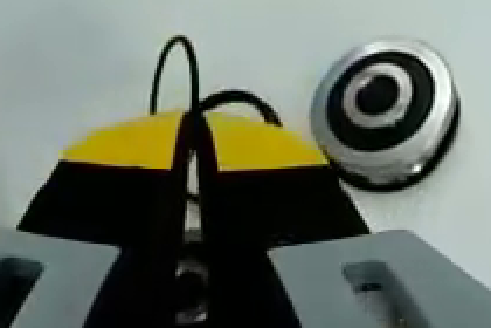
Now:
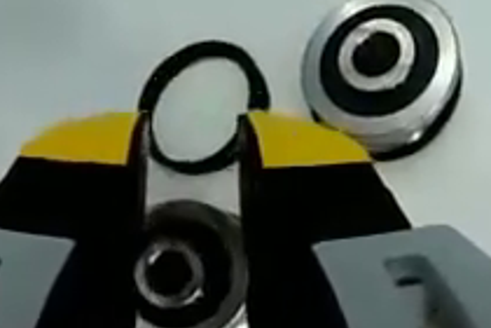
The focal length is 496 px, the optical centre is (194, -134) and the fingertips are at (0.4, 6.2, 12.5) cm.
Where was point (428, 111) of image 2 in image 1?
[425, 145]
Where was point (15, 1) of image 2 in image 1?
[50, 47]
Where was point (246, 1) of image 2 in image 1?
[264, 43]
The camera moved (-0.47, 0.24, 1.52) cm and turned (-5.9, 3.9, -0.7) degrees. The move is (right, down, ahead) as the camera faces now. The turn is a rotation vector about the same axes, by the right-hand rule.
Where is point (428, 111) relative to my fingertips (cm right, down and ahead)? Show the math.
In image 1: (425, 145)
Lens distortion: too large to triangulate
Depth by eye ≈ 9.6 cm
Right of the camera ≈ 5.5 cm
Down from the camera ≈ 5.7 cm
Offset = (right, down, depth) - fingertips = (5.5, 5.7, 9.6) - (0.4, 6.2, 12.5) = (5.1, -0.5, -2.9) cm
Is that point where the fingertips would close? no
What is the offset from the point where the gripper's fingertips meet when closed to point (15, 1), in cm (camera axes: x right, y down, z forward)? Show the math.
In image 1: (50, 47)
Lens distortion: too large to triangulate
Depth by eye ≈ 23.8 cm
Right of the camera ≈ -9.2 cm
Down from the camera ≈ 6.9 cm
Offset = (right, down, depth) - fingertips = (-9.2, 6.9, 23.8) - (0.4, 6.2, 12.5) = (-9.6, 0.7, 11.3) cm
Is that point where the fingertips would close? no
